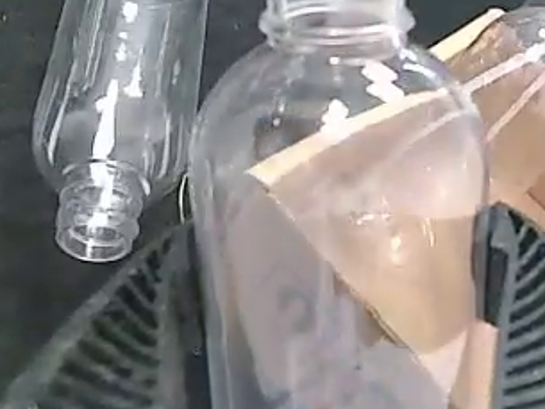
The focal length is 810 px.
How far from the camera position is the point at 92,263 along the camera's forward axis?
22.1 cm

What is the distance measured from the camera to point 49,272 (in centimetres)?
21.5

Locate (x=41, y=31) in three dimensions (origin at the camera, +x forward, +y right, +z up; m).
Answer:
(0.257, -0.071, 0.054)

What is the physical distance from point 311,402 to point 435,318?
0.021 meters

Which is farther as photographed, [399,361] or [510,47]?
[510,47]

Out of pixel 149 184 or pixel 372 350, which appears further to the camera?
pixel 149 184

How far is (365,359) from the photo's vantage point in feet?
0.372

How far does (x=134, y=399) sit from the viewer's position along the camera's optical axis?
0.102 metres

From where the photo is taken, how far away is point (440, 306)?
0.114 metres

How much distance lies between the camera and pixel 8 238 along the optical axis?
8.46 inches

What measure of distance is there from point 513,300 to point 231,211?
0.040 meters

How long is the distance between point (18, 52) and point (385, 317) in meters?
0.176

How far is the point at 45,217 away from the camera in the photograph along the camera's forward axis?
223mm

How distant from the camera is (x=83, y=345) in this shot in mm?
104

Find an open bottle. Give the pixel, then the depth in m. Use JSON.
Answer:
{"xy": [333, 129], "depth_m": 0.106}

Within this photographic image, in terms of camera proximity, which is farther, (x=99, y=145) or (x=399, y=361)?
(x=99, y=145)

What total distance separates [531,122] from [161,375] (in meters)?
0.147

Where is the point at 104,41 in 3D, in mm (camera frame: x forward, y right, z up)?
(221, -45, 44)
